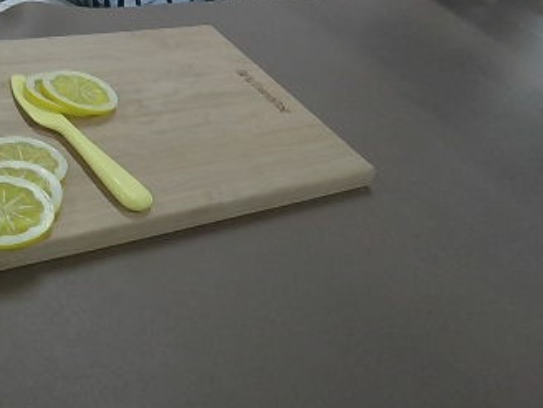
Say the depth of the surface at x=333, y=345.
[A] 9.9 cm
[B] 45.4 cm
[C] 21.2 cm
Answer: [B] 45.4 cm
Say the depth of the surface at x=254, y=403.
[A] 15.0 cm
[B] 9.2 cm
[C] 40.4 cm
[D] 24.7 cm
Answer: [C] 40.4 cm
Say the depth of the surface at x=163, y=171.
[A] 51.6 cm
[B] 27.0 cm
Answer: [A] 51.6 cm
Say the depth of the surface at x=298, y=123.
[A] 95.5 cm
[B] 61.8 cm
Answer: [B] 61.8 cm
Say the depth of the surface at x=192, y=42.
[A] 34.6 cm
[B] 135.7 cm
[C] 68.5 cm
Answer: [C] 68.5 cm
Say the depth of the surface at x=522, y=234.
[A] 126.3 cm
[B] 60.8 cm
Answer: [B] 60.8 cm
